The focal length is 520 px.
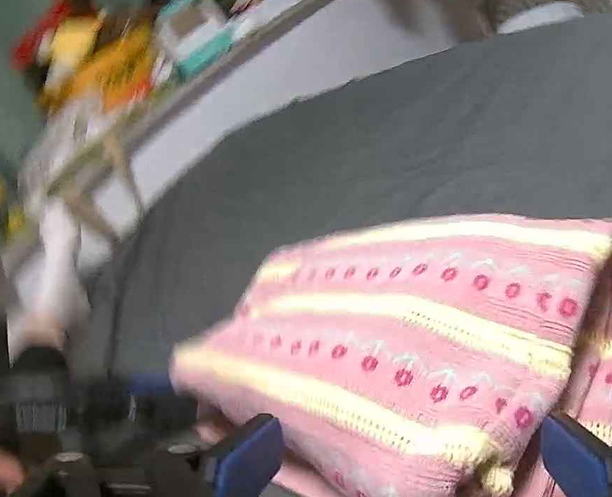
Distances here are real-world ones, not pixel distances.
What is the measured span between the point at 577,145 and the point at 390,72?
18.34 inches

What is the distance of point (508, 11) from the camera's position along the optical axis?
5.291 ft

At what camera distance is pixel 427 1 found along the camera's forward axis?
169.0 centimetres

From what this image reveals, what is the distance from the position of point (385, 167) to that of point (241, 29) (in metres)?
0.889

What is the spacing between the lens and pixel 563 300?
0.524 feet

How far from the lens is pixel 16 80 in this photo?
1354 millimetres

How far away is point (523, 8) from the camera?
5.168ft

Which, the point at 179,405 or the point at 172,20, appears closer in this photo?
the point at 179,405

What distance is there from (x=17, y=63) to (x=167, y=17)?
0.533 m

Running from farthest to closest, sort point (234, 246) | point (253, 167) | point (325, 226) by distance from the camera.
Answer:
point (253, 167)
point (234, 246)
point (325, 226)

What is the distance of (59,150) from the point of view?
3.682ft

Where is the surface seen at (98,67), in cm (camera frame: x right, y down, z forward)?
(-57.5, -48.8, 129.3)

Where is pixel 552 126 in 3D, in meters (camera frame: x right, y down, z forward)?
(0.206, -0.109, 0.409)

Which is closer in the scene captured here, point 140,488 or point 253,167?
point 140,488

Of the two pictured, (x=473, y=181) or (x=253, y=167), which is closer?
(x=473, y=181)

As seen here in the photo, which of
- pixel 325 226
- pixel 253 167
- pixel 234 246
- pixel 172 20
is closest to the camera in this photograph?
pixel 325 226

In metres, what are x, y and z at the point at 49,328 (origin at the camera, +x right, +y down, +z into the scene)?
(-0.400, 0.110, 0.741)

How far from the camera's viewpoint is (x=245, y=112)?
1.229 meters

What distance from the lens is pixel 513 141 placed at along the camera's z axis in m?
0.428

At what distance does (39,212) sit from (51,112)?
56.4 cm

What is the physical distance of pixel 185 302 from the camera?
581 millimetres

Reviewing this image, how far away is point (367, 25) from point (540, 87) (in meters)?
1.163

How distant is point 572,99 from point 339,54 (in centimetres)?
110.2
